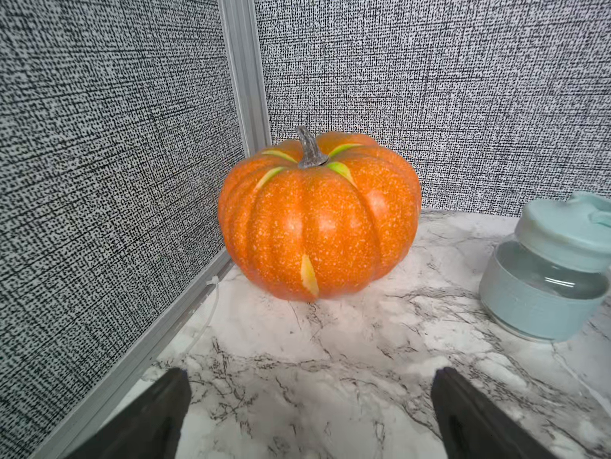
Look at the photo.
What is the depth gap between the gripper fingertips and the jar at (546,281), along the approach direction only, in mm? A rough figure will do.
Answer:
100 mm
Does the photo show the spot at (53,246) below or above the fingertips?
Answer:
above
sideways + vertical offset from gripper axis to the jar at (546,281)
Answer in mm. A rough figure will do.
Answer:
right by 189 mm, then down by 34 mm
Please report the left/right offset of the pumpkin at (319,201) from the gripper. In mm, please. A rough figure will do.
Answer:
right by 12 mm
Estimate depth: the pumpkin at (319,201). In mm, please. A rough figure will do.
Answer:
206 mm
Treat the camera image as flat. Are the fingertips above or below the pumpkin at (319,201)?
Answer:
below
